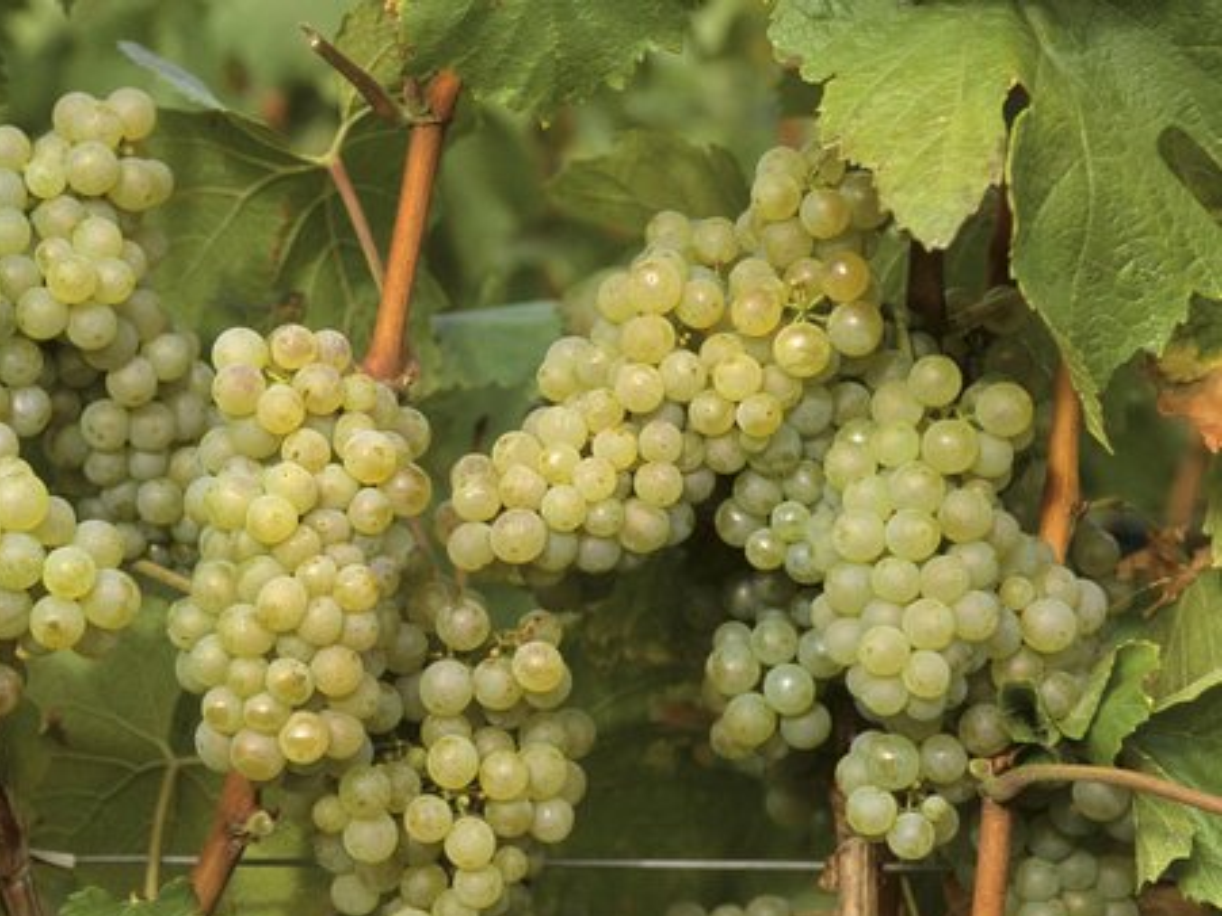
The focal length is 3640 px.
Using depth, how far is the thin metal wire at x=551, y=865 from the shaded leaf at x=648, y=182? The distance separating the thin metal wire at x=551, y=865 and the shaded leaf at x=648, y=182 is roughly 226 mm.
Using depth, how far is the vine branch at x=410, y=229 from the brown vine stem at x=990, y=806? The distance separating the vine branch at x=410, y=229 and the brown vine stem at x=990, y=806 is roughly 214 mm.
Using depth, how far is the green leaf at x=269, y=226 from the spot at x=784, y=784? The distance separating the green leaf at x=269, y=226 and the spot at x=784, y=784 is roughly 231 mm.
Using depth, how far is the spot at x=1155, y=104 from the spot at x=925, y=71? The distance separating the spot at x=1155, y=104 and the spot at x=925, y=71 is roughly 61 mm.
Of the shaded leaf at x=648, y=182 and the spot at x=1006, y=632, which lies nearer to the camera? In the depth comparison of the shaded leaf at x=648, y=182 and the spot at x=1006, y=632, the closer one is the spot at x=1006, y=632.
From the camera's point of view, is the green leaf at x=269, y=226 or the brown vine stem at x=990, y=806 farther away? Of the brown vine stem at x=990, y=806 and the green leaf at x=269, y=226, the one sitting further away is the green leaf.
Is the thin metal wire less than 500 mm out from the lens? No.
